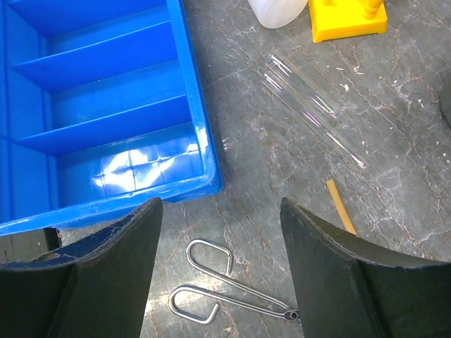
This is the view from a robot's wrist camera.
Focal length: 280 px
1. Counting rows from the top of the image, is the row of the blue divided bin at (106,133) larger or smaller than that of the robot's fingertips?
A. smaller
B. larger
A.
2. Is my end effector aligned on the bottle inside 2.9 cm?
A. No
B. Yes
A.
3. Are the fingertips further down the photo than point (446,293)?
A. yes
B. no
B.
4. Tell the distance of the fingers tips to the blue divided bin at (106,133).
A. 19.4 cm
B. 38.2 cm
A.
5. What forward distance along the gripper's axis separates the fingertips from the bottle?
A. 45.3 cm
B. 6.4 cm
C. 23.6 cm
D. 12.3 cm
C.
